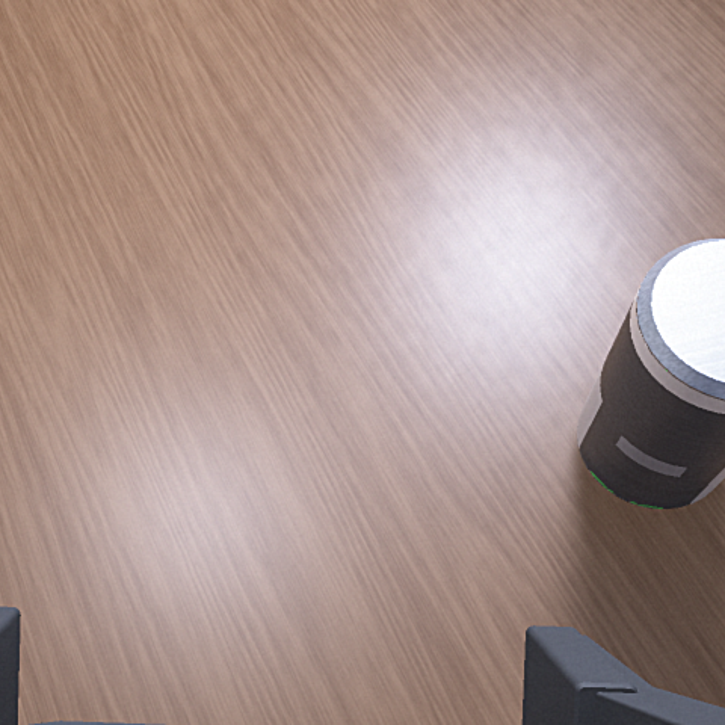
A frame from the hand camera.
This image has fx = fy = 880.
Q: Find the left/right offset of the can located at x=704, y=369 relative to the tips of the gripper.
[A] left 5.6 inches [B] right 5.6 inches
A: B
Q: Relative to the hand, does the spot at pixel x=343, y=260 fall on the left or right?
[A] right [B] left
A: A
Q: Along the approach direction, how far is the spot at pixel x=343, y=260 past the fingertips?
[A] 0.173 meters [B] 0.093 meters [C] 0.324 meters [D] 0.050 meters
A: C
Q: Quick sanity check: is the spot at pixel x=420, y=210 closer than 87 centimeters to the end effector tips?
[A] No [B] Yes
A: B
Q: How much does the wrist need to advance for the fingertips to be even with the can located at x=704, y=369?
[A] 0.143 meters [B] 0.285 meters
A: A
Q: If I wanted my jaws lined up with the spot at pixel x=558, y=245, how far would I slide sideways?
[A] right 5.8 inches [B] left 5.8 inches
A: A
